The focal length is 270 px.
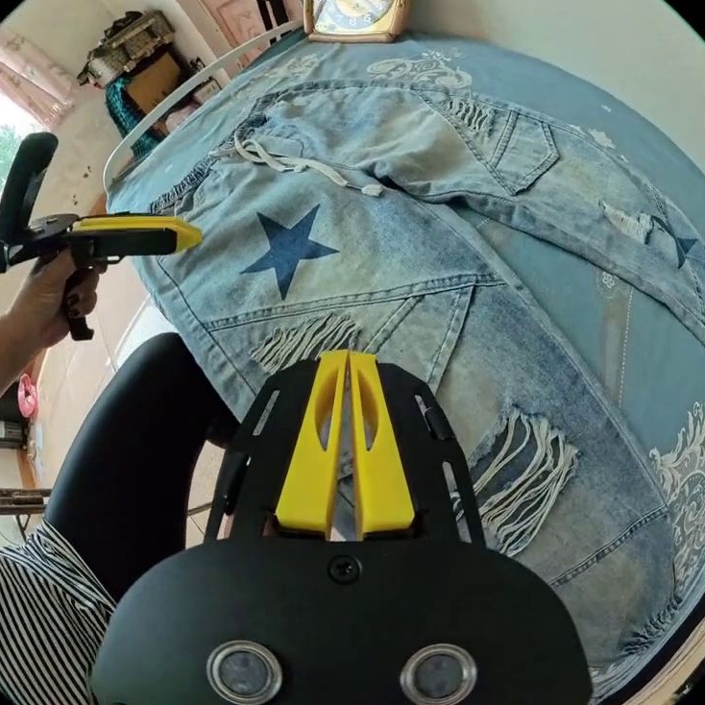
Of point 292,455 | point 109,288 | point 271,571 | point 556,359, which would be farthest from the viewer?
point 109,288

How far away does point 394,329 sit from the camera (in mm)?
269

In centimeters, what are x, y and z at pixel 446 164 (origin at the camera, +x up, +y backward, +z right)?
(25.3, -30.1, 12.7)

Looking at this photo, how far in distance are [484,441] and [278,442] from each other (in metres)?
0.214

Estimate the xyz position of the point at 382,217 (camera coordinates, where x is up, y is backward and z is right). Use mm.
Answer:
(161, -299, 37)

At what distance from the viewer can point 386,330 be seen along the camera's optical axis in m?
0.270

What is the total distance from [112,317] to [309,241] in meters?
1.842

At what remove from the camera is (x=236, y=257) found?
341 millimetres

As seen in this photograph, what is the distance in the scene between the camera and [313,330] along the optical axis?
0.287m

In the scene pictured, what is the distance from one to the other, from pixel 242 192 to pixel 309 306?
0.242 meters

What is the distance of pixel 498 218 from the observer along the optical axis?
0.903ft

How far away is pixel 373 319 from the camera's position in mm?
277

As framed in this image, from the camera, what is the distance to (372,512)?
0.196 ft

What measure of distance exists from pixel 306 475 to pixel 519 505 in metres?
0.241

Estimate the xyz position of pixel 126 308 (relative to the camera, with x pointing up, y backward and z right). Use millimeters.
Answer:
(288, -1319, -1415)

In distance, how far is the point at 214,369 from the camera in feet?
0.986

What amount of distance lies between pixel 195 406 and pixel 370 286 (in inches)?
11.78

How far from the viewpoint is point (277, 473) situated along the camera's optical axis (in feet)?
0.220

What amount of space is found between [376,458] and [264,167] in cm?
47.8

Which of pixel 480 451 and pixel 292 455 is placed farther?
pixel 480 451

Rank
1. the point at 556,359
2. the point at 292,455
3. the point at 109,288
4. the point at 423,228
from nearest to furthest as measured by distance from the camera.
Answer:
the point at 292,455, the point at 556,359, the point at 423,228, the point at 109,288

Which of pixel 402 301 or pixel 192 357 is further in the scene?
pixel 192 357

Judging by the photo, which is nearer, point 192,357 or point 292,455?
point 292,455
